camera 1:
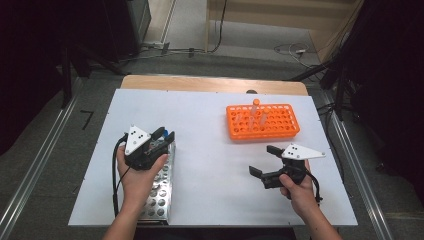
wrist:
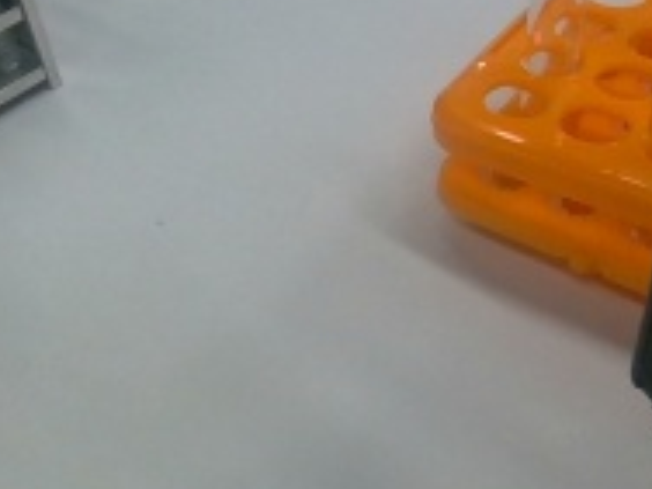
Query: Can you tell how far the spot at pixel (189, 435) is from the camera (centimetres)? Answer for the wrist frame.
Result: 20.6 centimeters, roughly.
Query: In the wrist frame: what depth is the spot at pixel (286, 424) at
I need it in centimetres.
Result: Roughly 20.8 centimeters.
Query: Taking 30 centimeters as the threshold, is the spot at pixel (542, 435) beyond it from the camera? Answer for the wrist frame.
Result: No
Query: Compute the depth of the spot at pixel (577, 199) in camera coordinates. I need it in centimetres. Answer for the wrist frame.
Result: Close to 21.2 centimeters.
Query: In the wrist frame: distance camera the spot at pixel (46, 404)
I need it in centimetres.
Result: It's roughly 21.4 centimeters from the lens.
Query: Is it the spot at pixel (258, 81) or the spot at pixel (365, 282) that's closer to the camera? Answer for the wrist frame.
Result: The spot at pixel (365, 282), I think.
